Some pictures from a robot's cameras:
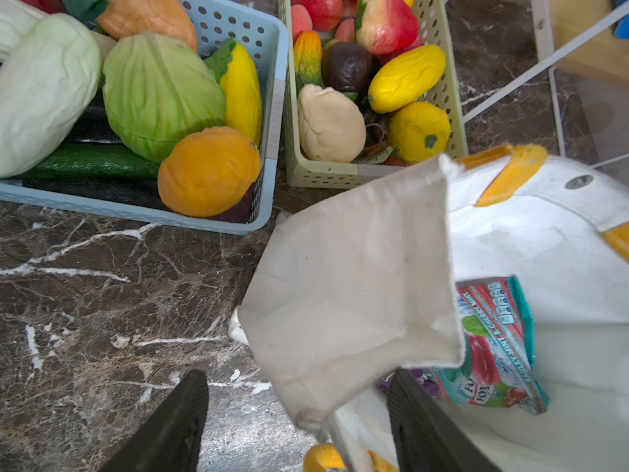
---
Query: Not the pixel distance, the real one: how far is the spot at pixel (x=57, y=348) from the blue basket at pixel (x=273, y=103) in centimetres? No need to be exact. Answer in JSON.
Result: {"estimate_cm": 30}
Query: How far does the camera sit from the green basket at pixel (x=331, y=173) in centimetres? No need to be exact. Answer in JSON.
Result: {"estimate_cm": 26}
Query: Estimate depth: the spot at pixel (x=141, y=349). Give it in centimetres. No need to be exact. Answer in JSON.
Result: {"estimate_cm": 26}
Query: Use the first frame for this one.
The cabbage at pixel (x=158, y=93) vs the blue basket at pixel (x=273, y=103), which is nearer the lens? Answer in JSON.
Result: {"estimate": "cabbage"}
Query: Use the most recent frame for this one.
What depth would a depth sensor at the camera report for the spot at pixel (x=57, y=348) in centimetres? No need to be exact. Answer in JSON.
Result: {"estimate_cm": 23}
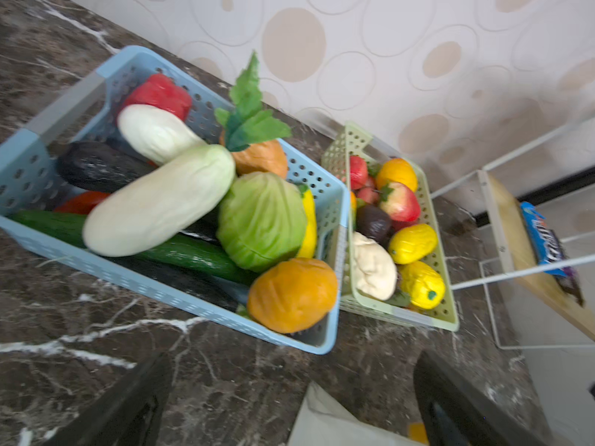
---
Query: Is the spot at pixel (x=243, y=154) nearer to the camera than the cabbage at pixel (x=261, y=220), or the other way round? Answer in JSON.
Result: {"estimate": "cabbage at pixel (x=261, y=220)"}
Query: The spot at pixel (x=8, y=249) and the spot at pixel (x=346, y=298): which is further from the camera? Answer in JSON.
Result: {"estimate": "spot at pixel (x=346, y=298)"}
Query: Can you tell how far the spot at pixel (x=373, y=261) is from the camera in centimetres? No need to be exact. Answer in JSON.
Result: {"estimate_cm": 32}
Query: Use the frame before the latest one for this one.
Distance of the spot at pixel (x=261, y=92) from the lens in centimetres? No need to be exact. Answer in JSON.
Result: {"estimate_cm": 32}
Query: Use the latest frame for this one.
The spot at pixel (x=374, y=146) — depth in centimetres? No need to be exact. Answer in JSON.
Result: {"estimate_cm": 47}
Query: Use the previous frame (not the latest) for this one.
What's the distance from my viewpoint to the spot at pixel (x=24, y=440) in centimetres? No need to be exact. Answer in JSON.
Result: {"estimate_cm": 22}
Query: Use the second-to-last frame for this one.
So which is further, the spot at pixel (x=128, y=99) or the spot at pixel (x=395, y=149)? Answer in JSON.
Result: {"estimate": "spot at pixel (x=395, y=149)"}
